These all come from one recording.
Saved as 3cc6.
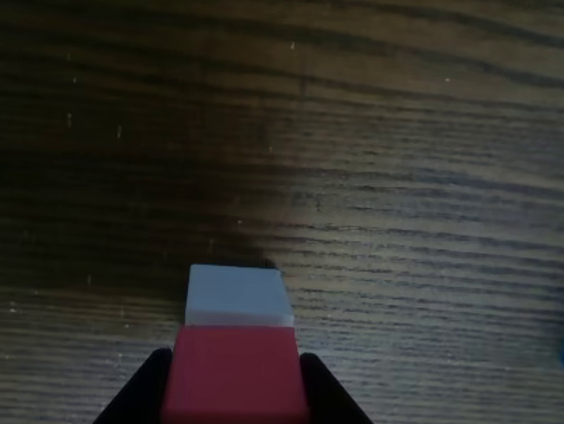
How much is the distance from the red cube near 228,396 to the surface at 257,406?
0.005 m
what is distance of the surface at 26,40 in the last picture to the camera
0.104 m
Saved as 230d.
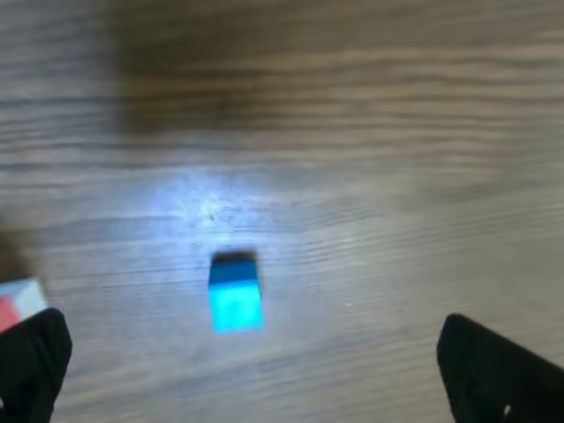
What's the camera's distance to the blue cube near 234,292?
0.210 m
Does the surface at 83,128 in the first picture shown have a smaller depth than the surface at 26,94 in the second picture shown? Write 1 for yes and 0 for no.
1
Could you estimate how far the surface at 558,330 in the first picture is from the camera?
0.152 m
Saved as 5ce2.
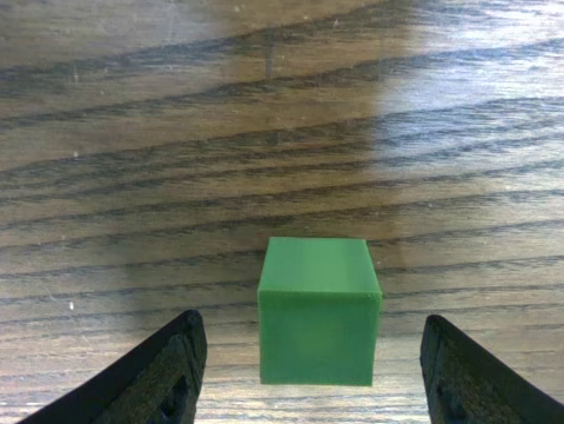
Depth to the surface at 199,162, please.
0.098 m
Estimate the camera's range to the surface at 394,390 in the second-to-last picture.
0.280 m
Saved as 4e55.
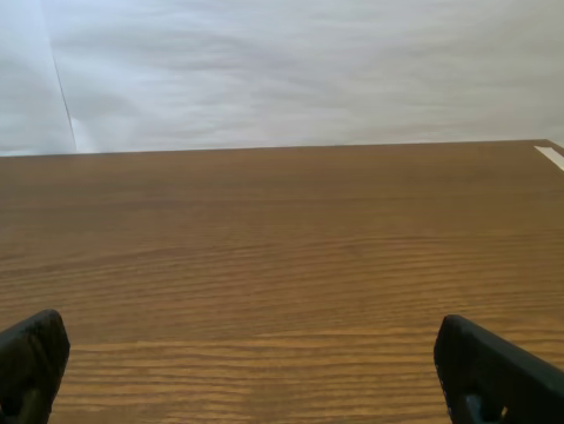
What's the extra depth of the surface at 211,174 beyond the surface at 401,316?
0.206 m
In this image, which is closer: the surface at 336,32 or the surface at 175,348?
The surface at 175,348
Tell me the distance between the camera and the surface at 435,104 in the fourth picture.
0.621 m
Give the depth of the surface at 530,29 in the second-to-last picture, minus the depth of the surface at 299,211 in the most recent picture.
-0.386 m
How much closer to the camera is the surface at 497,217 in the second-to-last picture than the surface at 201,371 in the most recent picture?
0.181 m
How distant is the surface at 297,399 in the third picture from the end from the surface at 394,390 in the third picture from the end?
0.070 m
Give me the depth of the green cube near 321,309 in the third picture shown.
0.080 m
